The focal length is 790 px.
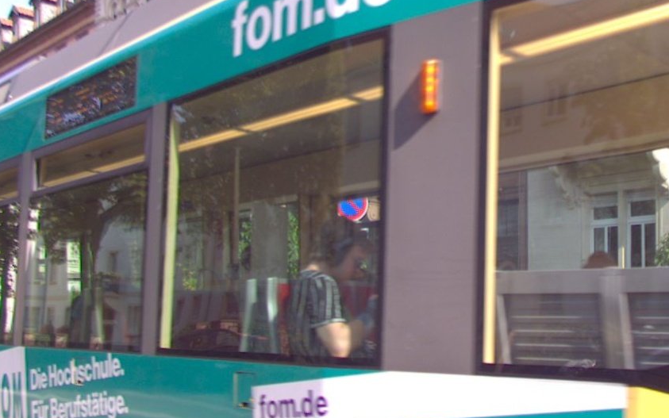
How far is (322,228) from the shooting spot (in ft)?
20.5

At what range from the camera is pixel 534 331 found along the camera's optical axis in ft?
7.59

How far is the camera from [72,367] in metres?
4.78

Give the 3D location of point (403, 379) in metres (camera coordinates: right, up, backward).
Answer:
(0.45, -1.07, -5.06)

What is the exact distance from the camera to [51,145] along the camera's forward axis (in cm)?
528

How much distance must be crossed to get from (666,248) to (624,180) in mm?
237

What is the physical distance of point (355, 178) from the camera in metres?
6.50

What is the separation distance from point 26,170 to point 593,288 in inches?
181

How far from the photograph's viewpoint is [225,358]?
4096 millimetres

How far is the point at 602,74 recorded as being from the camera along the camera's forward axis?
2.31 meters

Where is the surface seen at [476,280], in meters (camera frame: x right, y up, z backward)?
(0.47, -0.23, -2.56)

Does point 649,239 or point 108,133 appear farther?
point 108,133

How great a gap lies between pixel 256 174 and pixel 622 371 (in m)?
1.94

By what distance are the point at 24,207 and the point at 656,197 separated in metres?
4.64

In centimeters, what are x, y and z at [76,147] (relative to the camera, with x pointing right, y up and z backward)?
(-152, 35, -509)

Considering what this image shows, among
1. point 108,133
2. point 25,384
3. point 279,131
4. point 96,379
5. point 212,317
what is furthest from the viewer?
point 25,384

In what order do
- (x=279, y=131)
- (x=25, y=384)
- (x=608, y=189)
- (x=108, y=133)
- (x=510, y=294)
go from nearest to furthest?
1. (x=608, y=189)
2. (x=510, y=294)
3. (x=279, y=131)
4. (x=108, y=133)
5. (x=25, y=384)

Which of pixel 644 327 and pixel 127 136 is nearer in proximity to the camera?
pixel 644 327

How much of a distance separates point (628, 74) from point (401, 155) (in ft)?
11.8

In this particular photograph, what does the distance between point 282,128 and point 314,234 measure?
2868mm

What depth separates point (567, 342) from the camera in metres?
2.31

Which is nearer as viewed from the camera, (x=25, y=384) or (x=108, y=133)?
(x=108, y=133)

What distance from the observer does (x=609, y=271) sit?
7.42 ft
